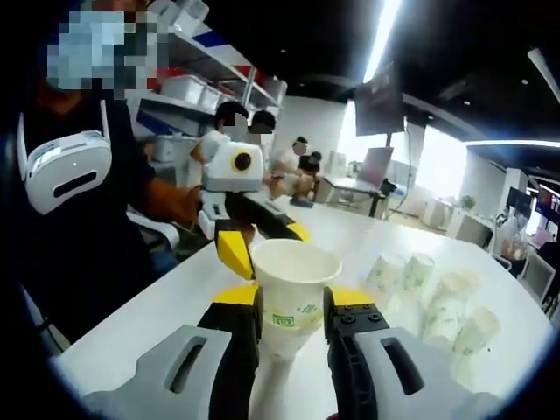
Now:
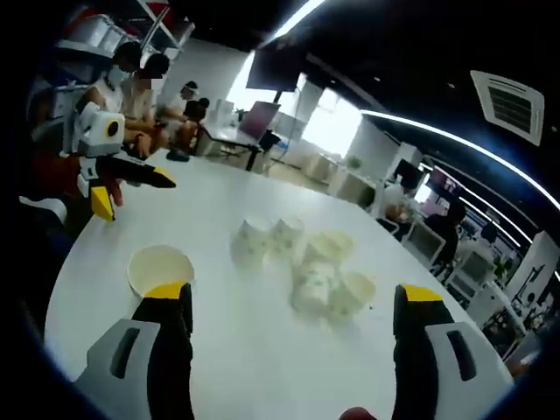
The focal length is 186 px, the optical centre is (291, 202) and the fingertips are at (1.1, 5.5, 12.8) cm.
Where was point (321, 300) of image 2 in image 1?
[447, 339]
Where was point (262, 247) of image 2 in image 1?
[393, 284]
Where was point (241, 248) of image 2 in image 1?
[372, 285]
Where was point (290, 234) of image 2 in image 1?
[421, 272]
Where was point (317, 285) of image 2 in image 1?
[446, 323]
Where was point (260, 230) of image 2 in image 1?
[393, 266]
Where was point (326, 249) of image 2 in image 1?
[456, 286]
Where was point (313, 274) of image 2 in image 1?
[444, 311]
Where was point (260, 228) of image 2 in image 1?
[394, 264]
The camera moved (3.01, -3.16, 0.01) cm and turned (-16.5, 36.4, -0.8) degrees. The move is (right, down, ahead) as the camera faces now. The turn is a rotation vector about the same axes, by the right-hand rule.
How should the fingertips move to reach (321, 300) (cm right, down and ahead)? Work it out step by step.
In image 1: (447, 339)
Lens distortion: too large to triangulate
Depth by eye: about 27.1 cm
Right of the camera: about 4.9 cm
Down from the camera: about 15.9 cm
From the fingertips = (right, down, depth) - fingertips = (4.9, 15.9, 27.1) - (1.1, 5.5, 12.8) = (3.8, 10.4, 14.3) cm
Would closing now pinch that exact spot? no
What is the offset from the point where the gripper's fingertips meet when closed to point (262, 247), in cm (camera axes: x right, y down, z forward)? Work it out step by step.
In image 1: (393, 284)
Lens distortion: too large to triangulate
Depth by eye: about 33.0 cm
Right of the camera: about -5.3 cm
Down from the camera: about 8.1 cm
From the fingertips = (right, down, depth) - fingertips = (-5.3, 8.1, 33.0) - (1.1, 5.5, 12.8) = (-6.4, 2.6, 20.2) cm
Would closing now pinch that exact spot? no
